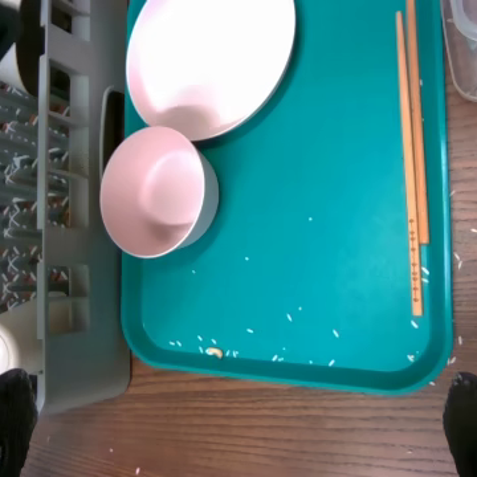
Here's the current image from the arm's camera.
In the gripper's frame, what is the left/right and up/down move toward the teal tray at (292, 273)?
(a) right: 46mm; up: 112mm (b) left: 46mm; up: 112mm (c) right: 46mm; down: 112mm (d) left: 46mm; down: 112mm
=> (c) right: 46mm; down: 112mm
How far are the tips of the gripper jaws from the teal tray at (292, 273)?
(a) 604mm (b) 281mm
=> (b) 281mm
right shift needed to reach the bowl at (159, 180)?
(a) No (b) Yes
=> (a) No
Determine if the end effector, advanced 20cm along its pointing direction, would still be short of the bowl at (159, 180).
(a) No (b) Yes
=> (b) Yes
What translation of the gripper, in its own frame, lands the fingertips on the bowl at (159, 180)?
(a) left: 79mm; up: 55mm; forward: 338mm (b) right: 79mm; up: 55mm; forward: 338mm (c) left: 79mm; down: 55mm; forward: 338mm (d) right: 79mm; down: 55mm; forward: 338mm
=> (c) left: 79mm; down: 55mm; forward: 338mm
